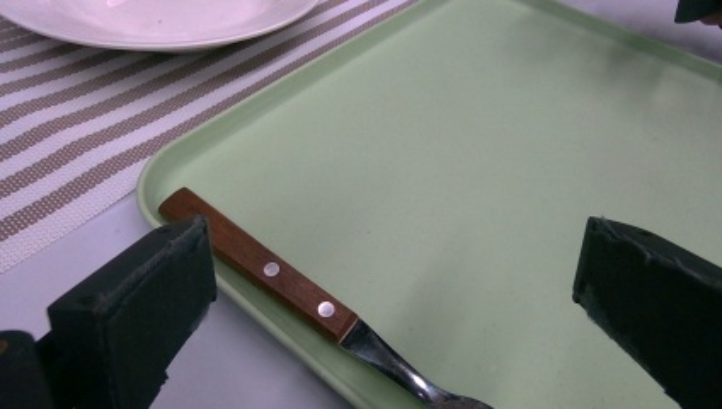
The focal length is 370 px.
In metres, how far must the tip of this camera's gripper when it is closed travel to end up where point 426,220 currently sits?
0.076

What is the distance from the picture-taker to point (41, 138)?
0.623 ft

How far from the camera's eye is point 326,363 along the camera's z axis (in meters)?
0.139

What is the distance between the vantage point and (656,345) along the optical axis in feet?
0.230

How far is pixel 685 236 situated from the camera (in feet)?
0.656

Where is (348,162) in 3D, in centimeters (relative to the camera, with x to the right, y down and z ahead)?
(-0.7, -2.3, 20.3)

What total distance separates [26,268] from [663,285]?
0.208 m

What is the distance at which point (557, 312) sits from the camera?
164 millimetres

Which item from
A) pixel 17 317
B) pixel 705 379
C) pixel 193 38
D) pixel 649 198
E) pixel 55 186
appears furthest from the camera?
pixel 193 38

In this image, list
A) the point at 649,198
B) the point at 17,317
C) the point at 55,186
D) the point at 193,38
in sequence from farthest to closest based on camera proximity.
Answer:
the point at 193,38 > the point at 649,198 > the point at 55,186 > the point at 17,317

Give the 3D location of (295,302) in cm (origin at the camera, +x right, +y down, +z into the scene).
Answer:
(-2.6, 3.8, 14.4)

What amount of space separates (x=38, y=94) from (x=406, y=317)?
0.775ft

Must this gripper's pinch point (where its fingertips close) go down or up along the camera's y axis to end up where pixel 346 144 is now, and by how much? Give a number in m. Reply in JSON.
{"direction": "up", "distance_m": 0.042}

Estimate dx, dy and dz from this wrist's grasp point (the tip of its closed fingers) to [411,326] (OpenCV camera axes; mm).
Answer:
(11, 43, 39)

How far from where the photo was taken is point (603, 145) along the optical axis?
0.239m

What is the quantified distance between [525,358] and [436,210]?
0.078m

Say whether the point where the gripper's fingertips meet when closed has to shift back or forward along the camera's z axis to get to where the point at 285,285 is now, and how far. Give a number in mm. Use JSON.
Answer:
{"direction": "forward", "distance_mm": 34}

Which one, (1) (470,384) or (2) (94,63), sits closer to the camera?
(1) (470,384)

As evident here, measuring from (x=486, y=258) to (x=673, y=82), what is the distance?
25.9 centimetres

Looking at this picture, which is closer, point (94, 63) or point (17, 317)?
point (17, 317)

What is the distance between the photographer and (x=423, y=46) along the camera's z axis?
28.5 cm

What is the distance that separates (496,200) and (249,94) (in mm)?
161

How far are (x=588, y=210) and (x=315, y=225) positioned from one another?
15.0 cm

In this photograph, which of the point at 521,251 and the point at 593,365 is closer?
the point at 593,365

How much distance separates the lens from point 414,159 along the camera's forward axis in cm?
21.1

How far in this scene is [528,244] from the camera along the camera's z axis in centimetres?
18.5

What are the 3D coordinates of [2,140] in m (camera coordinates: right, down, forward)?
(-0.181, -0.032, 0.186)
